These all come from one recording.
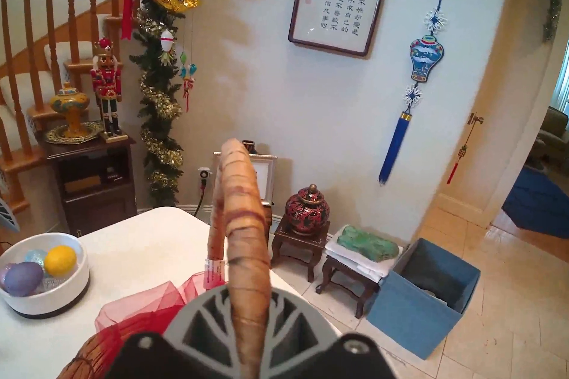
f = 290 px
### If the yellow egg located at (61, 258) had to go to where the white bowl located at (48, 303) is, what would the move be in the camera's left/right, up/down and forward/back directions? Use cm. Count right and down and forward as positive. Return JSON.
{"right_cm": -0.5, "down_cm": 5.7, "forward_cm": -2.8}

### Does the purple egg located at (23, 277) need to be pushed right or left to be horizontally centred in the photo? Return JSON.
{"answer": "right"}

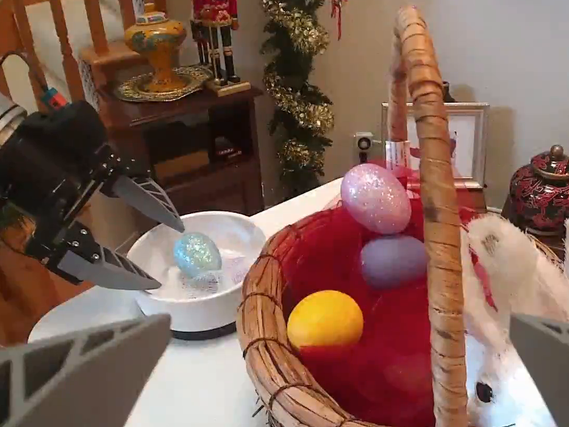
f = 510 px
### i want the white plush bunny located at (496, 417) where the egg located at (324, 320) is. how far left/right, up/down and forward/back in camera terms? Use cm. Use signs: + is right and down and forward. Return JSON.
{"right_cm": -7.4, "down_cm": -2.0, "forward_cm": 8.1}

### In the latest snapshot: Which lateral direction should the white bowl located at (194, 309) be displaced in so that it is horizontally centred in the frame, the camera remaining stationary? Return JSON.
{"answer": "right"}

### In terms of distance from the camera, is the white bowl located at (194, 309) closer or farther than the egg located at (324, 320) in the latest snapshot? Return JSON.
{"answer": "farther"}

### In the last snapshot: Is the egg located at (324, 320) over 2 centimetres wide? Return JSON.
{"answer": true}

